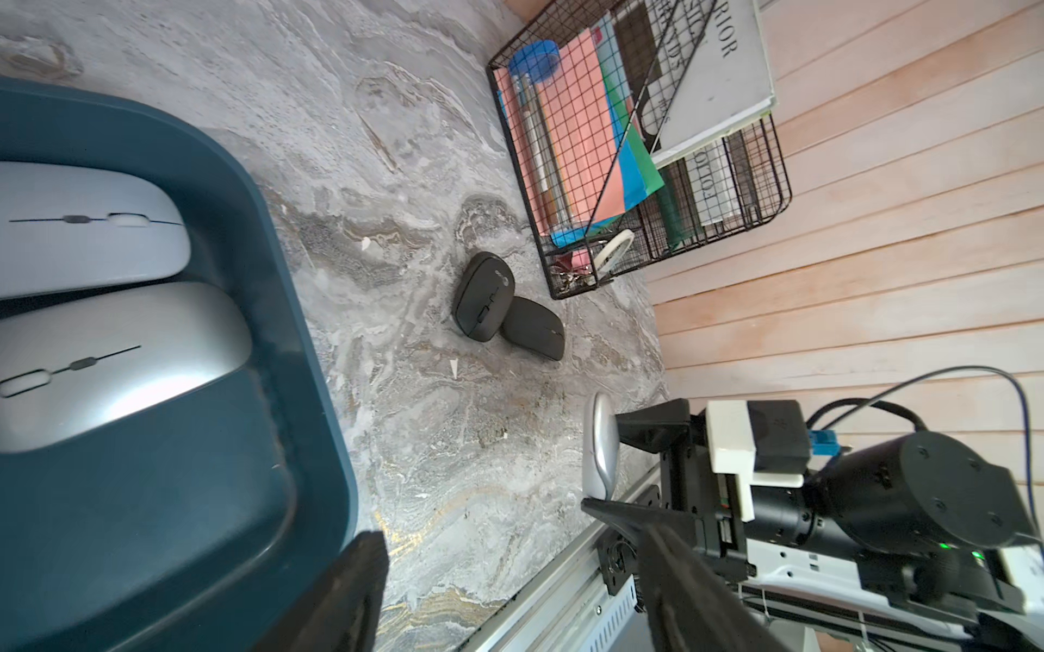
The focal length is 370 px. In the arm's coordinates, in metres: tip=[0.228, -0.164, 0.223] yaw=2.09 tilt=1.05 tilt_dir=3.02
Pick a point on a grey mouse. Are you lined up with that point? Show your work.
Grey mouse: pixel (113, 360)
Spot straight below the gripper: (276, 491)
Offset right in the image ≈ -0.087 m
Offset up in the image ≈ 0.062 m
Image right, in the arm's axes = (cos(yaw), sin(yaw)) = (cos(2.09), sin(2.09)) = (-0.496, 0.868)
Image up, in the arm's axes = (-sin(yaw), cos(yaw)) = (-0.868, -0.496)
Move = offset right · image right + offset up · image up = -0.087 · (-0.496, 0.868) + 0.062 · (-0.868, -0.496) = (-0.011, -0.106) m
Goal = tip + move = (0.228, -0.164) + (-0.011, -0.106) = (0.217, -0.270) m
Length of the move = √((-0.011)² + (-0.106)²) = 0.107 m
Lined up (within 0.02 m)? 0.107 ≥ 0.02, so no
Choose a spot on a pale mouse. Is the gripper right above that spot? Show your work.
Pale mouse: pixel (85, 225)
Spot straight below the gripper: (276, 491)
Offset right in the image ≈ -0.110 m
Offset up in the image ≈ 0.120 m
Image right, in the arm's axes = (cos(yaw), sin(yaw)) = (cos(2.09), sin(2.09)) = (-0.496, 0.868)
Image up, in the arm's axes = (-sin(yaw), cos(yaw)) = (-0.868, -0.496)
Move = offset right · image right + offset up · image up = -0.110 · (-0.496, 0.868) + 0.120 · (-0.868, -0.496) = (-0.050, -0.155) m
Goal = tip + move = (0.228, -0.164) + (-0.050, -0.155) = (0.178, -0.319) m
Length of the move = √((-0.050)² + (-0.155)²) = 0.163 m
Lined up (within 0.02 m)? 0.163 ≥ 0.02, so no
